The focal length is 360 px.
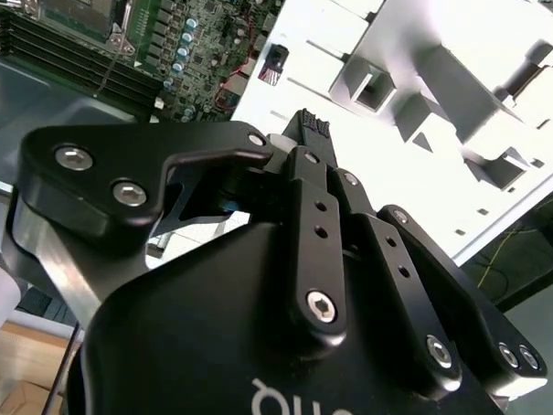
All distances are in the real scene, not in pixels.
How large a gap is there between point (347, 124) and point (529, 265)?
168.7 centimetres

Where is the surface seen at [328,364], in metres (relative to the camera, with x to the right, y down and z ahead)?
(0.010, 0.030, 0.069)

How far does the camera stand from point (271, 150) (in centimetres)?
11.9

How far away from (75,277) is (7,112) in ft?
0.994

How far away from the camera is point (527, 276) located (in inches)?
66.11

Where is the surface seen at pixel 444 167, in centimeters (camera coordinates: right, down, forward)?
(18.9, -4.5, 40.4)

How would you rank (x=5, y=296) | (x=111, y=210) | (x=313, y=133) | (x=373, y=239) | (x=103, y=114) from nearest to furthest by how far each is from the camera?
(x=111, y=210)
(x=373, y=239)
(x=313, y=133)
(x=103, y=114)
(x=5, y=296)

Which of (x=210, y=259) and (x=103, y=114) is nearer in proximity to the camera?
(x=210, y=259)

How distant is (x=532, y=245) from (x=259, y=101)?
1770 mm

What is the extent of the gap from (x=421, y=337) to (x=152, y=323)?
5.3 centimetres

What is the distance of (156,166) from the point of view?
0.084m

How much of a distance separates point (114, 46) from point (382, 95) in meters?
0.243

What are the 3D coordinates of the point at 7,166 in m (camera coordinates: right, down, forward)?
(-0.189, -0.029, 0.252)

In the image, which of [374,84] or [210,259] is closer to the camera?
[210,259]

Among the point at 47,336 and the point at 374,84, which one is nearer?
the point at 374,84

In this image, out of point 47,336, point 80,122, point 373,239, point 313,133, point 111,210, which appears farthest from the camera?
point 47,336

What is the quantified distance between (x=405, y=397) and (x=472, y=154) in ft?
1.240

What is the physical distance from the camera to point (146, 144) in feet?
0.291

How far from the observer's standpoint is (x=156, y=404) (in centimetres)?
5.0

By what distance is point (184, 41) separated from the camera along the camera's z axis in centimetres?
31.5

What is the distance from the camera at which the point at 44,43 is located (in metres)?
0.321

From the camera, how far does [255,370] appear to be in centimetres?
6.2

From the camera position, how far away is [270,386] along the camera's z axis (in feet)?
0.199
